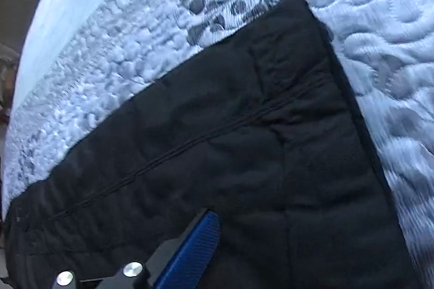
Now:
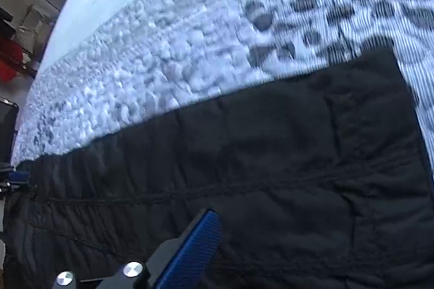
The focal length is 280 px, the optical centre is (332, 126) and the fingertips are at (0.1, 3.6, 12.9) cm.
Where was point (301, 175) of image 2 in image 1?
[233, 119]
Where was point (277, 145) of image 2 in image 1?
[212, 100]
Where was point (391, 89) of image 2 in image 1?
[300, 25]
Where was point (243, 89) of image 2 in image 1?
[182, 63]
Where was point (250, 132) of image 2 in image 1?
[190, 95]
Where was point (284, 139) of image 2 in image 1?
[217, 93]
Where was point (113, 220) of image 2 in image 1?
[93, 217]
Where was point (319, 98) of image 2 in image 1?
[243, 51]
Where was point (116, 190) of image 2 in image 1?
[91, 188]
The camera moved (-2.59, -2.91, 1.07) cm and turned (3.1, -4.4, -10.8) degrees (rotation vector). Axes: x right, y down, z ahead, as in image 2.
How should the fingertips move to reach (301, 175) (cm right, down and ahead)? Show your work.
In image 1: (233, 119)
Lens distortion: small
Corrected for the turn = (233, 119) rotated by (-3.1, 4.4, 10.8) degrees = (258, 118)
Disparity in y = 118 - 175 = -57 px
Pixels from centre = 118 - 126 = -8 px
Depth = (focal length × move down - pixels from centre × move ahead) / disparity = (280 × (-2.91) - (-8) × 1.07) / (-57) = (-814.8 - (-8.56)) / (-57) = -806.24 / (-57) = 14.1 cm
Right of the camera = (x - centre x) × depth / focal length = (301 - 332) × 14.1 / 280 = -1.6 cm
Down from the camera = (y - centre y) × depth / focal length = (175 - 126) × 14.1 / 280 = 2.5 cm
Offset = (right, down, depth) - fingertips = (-1.6, 2.5, 14.1) - (0.1, 3.6, 12.9) = (-1.7, -1.1, 1.2) cm
Would closing now pinch that exact spot? maybe
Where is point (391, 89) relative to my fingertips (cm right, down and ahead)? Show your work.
In image 1: (300, 25)
Lens distortion: small
Corrected for the turn = (300, 25) rotated by (-3.1, 4.4, 10.8) degrees = (340, 40)
Disparity in x = 340 - 391 = -51 px
Pixels from centre = 340 - 332 = 8 px
Depth = (focal length × move right - pixels from centre × move ahead) / disparity = (280 × (-2.59) - 8 × 1.07) / (-51) = (-725.2 - 8.56) / (-51) = -733.76 / (-51) = 14.4 cm
Right of the camera = (x - centre x) × depth / focal length = (391 - 332) × 14.4 / 280 = 3.0 cm
Down from the camera = (y - centre y) × depth / focal length = (89 - 126) × 14.4 / 280 = -1.9 cm
Offset = (right, down, depth) - fingertips = (3.0, -1.9, 14.4) - (0.1, 3.6, 12.9) = (2.9, -5.5, 1.5) cm
Would closing now pinch that exact spot? no
